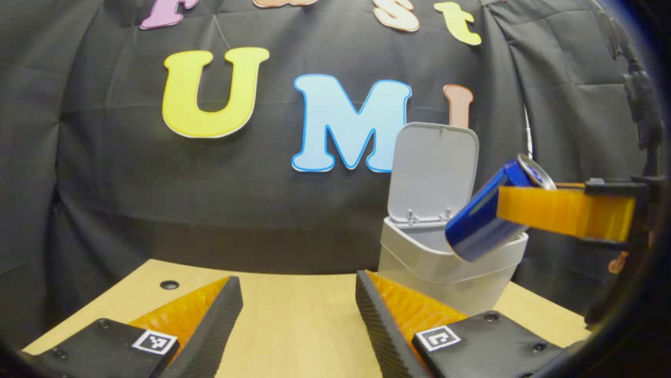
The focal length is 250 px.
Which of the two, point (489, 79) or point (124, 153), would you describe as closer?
point (124, 153)

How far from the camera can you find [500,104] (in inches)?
38.67

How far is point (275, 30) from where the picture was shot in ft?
2.254

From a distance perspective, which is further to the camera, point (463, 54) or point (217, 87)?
point (463, 54)

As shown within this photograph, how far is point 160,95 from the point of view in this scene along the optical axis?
617mm

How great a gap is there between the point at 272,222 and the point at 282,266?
18.2cm

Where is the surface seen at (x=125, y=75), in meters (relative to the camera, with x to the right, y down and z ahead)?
(-0.733, -0.450, 0.562)

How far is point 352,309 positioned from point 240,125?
682mm

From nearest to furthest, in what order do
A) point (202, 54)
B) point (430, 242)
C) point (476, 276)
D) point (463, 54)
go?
1. point (476, 276)
2. point (430, 242)
3. point (202, 54)
4. point (463, 54)

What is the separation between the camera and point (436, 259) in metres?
0.301

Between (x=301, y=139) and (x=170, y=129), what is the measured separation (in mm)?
433

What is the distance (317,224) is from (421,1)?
4.016ft

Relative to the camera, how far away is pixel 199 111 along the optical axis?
660 millimetres

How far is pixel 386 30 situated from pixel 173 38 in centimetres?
82.1

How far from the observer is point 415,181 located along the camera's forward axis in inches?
19.87

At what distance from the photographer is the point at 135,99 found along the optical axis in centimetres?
59.0

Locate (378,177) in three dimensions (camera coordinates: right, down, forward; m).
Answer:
(0.144, -0.042, 0.815)

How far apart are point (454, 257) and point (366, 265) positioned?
0.591 m

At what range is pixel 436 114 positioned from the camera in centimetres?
86.8

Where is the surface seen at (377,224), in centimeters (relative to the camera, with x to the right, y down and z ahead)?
(14.6, 13.8, 83.0)

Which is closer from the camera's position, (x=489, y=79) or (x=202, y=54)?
(x=202, y=54)

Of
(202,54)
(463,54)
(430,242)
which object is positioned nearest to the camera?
(430,242)

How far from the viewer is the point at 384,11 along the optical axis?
77.7cm
